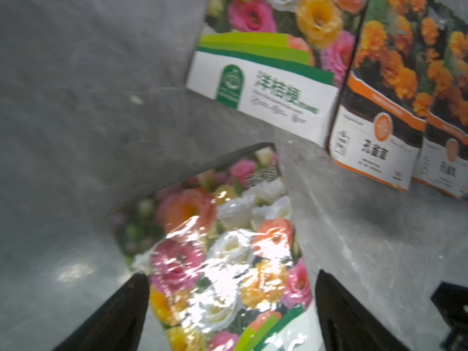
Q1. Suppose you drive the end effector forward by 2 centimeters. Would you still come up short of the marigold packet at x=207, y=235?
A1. yes

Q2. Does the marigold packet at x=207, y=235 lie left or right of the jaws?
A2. left

